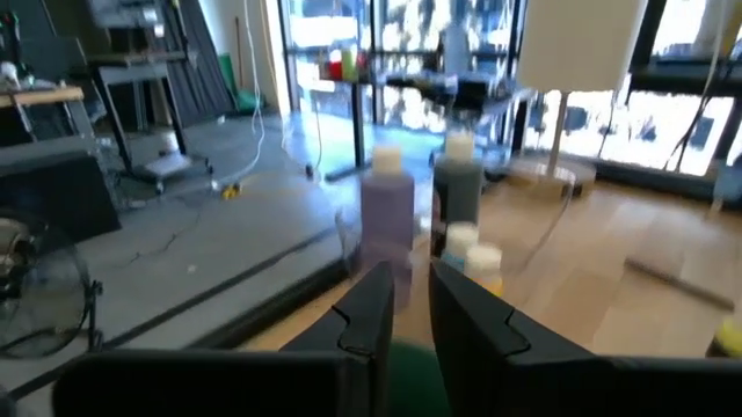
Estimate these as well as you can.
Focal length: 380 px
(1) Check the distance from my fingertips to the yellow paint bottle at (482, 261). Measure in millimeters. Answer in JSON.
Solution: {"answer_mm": 190}
